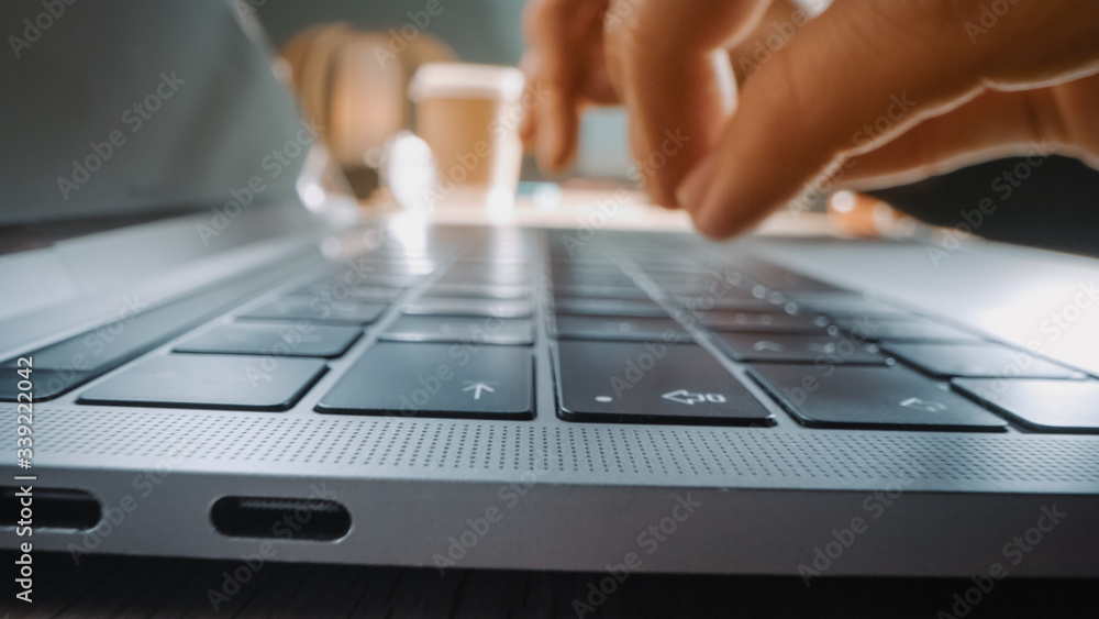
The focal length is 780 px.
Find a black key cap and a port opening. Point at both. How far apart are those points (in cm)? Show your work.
Black key cap: pixel (872, 399), depth ≈ 6.0 cm
Port opening: pixel (280, 518), depth ≈ 4.8 cm
Gap in the image plane ≈ 4.2 cm
Depth gap = 6.0 - 4.8 = 1.2 cm
Distance = √(gap in the image plane² + depth gap²) = √(4.2² + 1.2²) = 4.4 cm
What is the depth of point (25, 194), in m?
0.072
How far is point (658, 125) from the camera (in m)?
0.078
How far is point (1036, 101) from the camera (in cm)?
7.8
